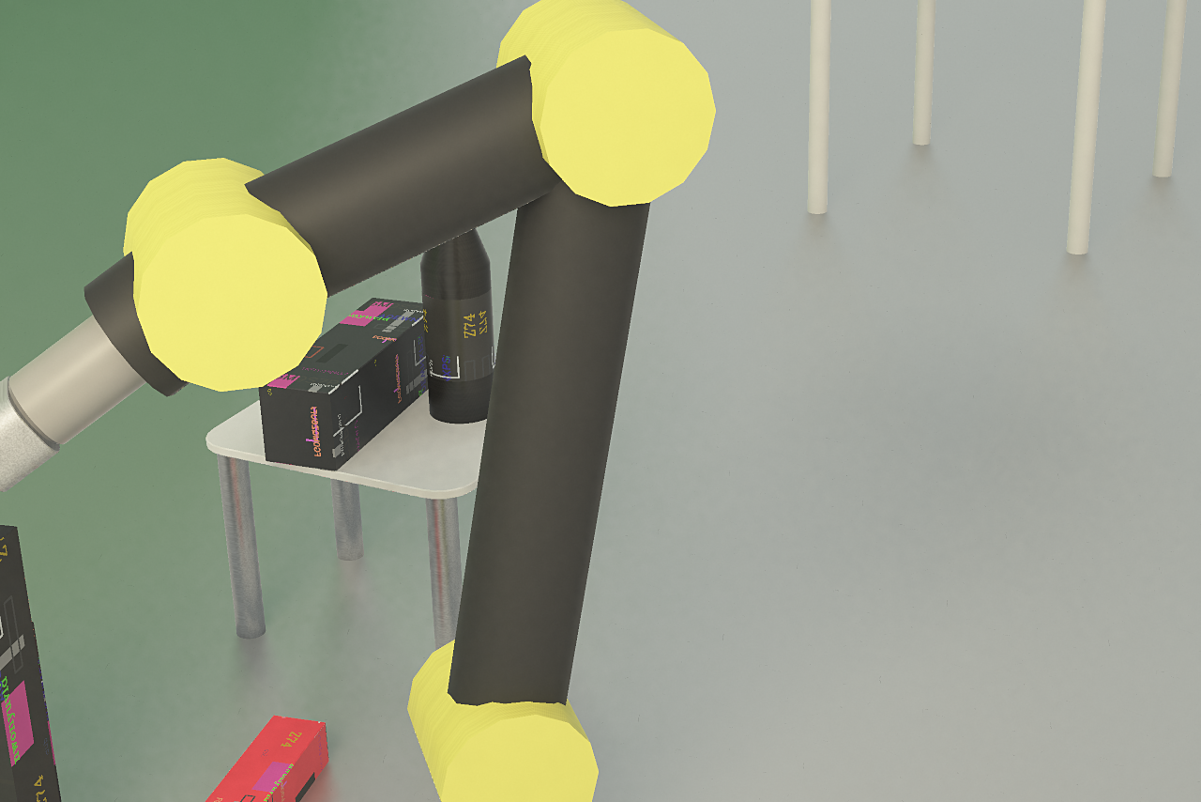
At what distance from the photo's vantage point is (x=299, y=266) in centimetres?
116.8

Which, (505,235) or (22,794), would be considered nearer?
(22,794)

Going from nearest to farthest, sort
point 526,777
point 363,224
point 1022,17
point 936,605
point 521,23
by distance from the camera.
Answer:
point 363,224
point 521,23
point 526,777
point 936,605
point 1022,17

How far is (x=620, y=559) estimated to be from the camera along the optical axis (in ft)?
6.392

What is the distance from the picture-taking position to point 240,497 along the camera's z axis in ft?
5.815

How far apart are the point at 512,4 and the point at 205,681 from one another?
2629 millimetres

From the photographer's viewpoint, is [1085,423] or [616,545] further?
[1085,423]

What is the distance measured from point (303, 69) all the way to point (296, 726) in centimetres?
227.9

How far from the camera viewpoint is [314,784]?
1.614 m

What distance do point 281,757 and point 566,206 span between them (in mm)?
572

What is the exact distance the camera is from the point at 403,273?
2.699 m

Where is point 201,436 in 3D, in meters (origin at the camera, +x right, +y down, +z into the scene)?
(-0.437, 0.039, 2.235)

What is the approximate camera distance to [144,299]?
1.150 metres

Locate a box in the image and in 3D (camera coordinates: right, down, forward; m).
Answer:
(346,386), at (-0.210, -0.012, 1.692)

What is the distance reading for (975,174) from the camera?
3.035 meters

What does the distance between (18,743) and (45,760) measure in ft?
0.142

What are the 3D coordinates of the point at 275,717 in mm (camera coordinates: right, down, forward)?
(-261, 253, 1637)

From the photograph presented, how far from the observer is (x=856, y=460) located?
7.009 feet
